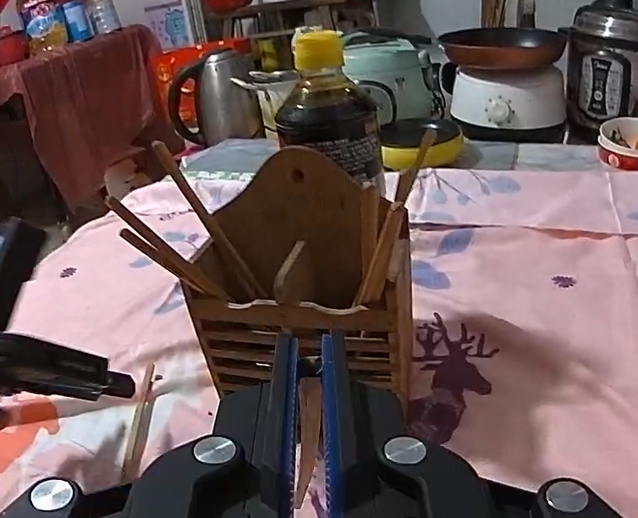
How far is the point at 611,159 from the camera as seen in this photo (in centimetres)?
64.3

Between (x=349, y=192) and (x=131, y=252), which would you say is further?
(x=131, y=252)

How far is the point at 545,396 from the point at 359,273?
174 millimetres

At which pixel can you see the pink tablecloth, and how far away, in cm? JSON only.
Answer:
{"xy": [564, 352], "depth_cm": 39.6}

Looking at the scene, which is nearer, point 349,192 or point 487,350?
point 349,192

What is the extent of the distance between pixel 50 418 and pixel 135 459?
0.11 meters

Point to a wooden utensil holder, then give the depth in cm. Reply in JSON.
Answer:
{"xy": [302, 284], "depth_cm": 34.7}

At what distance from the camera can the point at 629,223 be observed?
540 millimetres

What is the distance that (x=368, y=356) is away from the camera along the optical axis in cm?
33.5

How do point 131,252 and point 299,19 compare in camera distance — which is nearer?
point 131,252

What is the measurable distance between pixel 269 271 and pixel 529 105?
67.3 centimetres

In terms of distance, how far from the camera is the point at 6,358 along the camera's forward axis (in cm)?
25.5

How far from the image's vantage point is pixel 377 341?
12.84 inches

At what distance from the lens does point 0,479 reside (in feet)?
1.16

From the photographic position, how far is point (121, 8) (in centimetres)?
241.5

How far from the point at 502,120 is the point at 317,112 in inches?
24.44

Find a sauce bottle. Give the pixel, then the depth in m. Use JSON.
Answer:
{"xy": [327, 107], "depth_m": 0.345}

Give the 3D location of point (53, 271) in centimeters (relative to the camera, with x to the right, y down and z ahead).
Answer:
(-36.8, 2.3, 65.8)

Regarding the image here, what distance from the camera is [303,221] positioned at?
361 mm

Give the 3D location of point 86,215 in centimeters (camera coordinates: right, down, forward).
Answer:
(-101.9, -17.8, 212.3)
